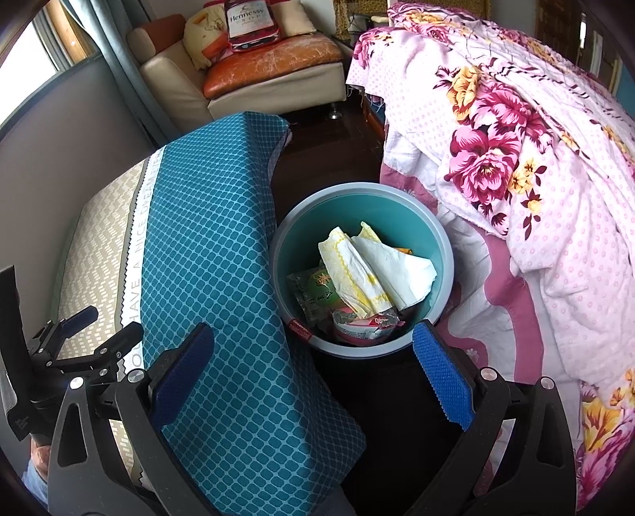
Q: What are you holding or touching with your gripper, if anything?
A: Nothing; the jaws look empty.
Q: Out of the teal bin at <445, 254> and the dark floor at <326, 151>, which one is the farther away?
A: Of the teal bin at <445, 254> and the dark floor at <326, 151>, the one farther from the camera is the dark floor.
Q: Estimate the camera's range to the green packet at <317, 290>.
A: From the viewpoint of this photo, the green packet at <317, 290> is 12.8 inches away.
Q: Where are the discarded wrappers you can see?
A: Inside the round teal bin.
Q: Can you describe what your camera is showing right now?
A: I see a room from above, with a teal bin of wrappers on a dark floor between a teal-and-cream patterned covering and a pink floral bedspread, an orange-and-cream seat with cushions behind, and black gripper jaws in the foreground.
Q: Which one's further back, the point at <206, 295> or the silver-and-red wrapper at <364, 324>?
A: For the point at <206, 295> versus the silver-and-red wrapper at <364, 324>, the deeper object is the silver-and-red wrapper at <364, 324>.
